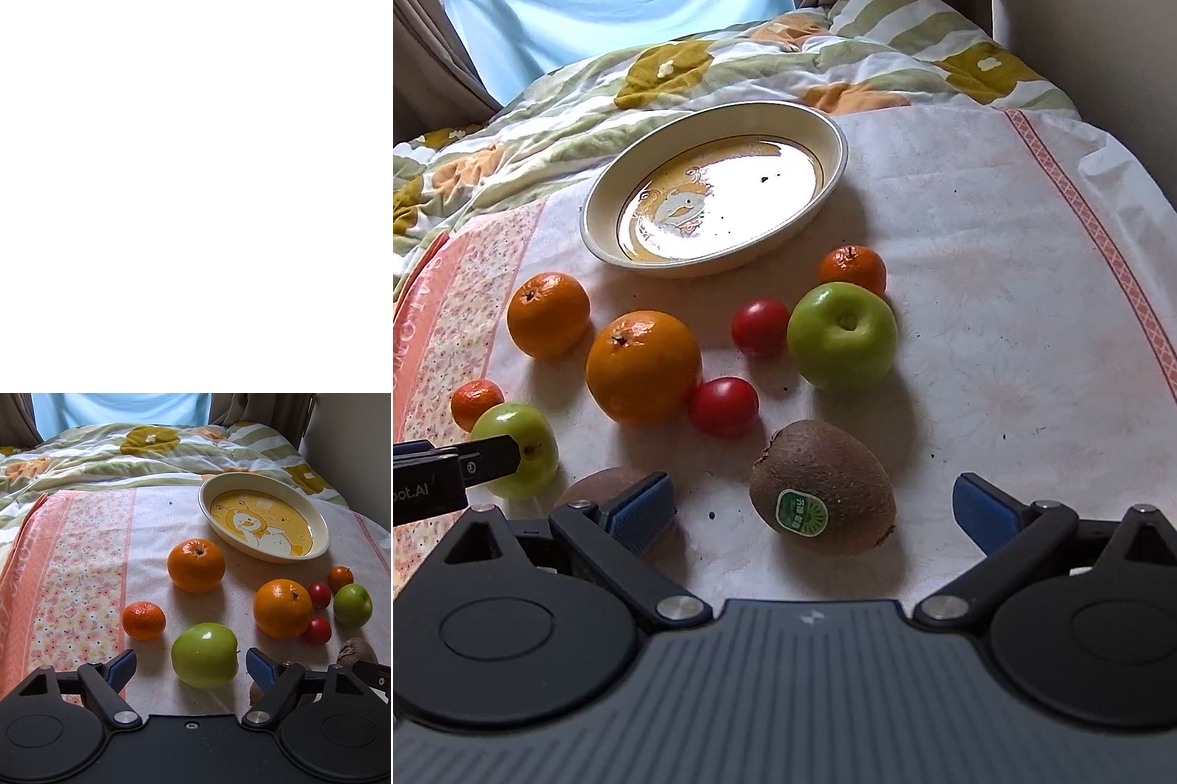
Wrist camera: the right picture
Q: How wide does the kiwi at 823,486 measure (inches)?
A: About 2.4 in.
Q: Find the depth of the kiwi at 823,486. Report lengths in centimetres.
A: About 16.5 cm.
